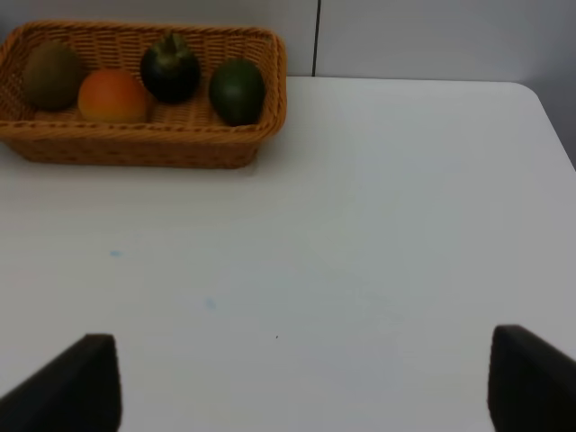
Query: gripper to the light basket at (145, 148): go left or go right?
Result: Confirmed: left.
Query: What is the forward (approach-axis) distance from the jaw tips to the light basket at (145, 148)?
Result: Estimated 41 centimetres.
